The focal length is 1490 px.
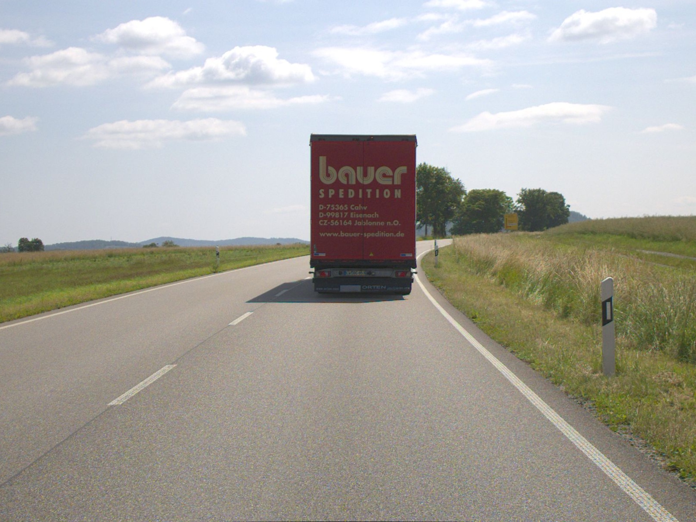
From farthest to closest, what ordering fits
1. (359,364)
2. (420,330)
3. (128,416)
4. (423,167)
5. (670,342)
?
(423,167)
(420,330)
(670,342)
(359,364)
(128,416)

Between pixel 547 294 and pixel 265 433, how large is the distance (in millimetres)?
24747

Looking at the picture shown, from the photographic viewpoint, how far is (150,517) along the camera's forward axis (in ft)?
26.2

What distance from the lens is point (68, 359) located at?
1829 centimetres

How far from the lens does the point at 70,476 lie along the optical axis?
9323 millimetres

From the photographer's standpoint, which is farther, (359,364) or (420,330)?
(420,330)

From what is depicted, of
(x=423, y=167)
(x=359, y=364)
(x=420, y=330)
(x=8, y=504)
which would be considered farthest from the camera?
(x=423, y=167)

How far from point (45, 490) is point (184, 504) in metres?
0.97

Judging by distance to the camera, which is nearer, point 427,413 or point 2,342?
point 427,413

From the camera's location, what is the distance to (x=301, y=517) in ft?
26.8

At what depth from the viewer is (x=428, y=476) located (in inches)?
375

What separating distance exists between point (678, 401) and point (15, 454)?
6.26 metres

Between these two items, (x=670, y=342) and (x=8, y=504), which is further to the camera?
(x=670, y=342)

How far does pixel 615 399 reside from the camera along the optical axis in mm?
13587

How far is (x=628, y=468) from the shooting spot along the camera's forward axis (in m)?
9.90

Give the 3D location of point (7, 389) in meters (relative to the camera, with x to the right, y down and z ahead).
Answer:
(-3.39, 1.27, 14.81)

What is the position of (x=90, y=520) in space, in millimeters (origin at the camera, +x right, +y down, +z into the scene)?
(-1369, 1374, 7927)

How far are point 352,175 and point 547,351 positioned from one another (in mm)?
16480

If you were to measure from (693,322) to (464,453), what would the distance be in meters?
9.25

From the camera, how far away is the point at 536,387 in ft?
49.3

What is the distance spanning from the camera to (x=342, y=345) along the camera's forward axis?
20338 millimetres

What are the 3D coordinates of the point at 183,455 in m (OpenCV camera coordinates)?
(-1.13, 1.33, 10.25)

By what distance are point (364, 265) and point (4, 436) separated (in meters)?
27.5
